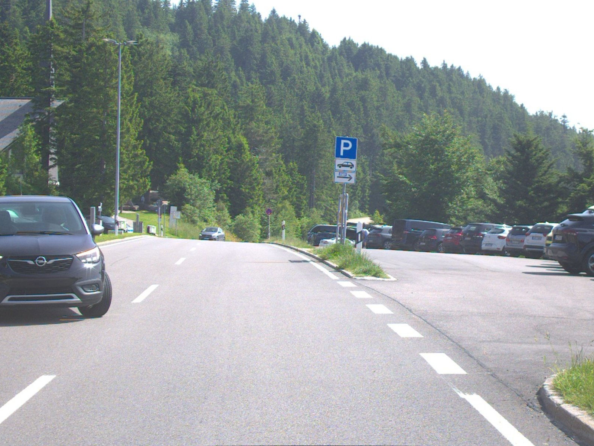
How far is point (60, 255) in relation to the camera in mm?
15646

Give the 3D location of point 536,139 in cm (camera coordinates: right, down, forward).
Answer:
(1472, -507, 7807)

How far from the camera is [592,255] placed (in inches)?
1243

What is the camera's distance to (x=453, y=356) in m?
12.4

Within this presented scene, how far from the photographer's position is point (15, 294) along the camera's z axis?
15.6 metres

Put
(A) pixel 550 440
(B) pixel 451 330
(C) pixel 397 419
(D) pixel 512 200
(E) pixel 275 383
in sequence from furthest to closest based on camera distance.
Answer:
1. (D) pixel 512 200
2. (B) pixel 451 330
3. (E) pixel 275 383
4. (C) pixel 397 419
5. (A) pixel 550 440

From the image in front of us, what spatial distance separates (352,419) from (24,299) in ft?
25.6

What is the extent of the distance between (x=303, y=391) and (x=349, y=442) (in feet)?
6.73

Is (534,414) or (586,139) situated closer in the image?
(534,414)

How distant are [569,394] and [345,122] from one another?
2551cm

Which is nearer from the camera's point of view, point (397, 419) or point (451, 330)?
point (397, 419)

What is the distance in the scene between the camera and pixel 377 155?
1345 inches

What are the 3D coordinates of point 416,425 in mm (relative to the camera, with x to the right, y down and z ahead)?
(821, 1373, 8713)

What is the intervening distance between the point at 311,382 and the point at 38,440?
10.1ft

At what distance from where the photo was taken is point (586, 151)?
78.0 metres

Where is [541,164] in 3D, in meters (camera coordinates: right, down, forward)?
(14.82, -3.55, 77.16)

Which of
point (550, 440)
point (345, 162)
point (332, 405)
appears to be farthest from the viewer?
point (345, 162)

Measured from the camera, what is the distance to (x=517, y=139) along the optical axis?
7825cm

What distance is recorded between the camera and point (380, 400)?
31.9 ft

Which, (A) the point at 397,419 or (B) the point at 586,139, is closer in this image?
(A) the point at 397,419

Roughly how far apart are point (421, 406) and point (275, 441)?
180 centimetres

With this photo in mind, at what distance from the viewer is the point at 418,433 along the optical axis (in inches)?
330

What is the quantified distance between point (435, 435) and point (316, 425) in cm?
87
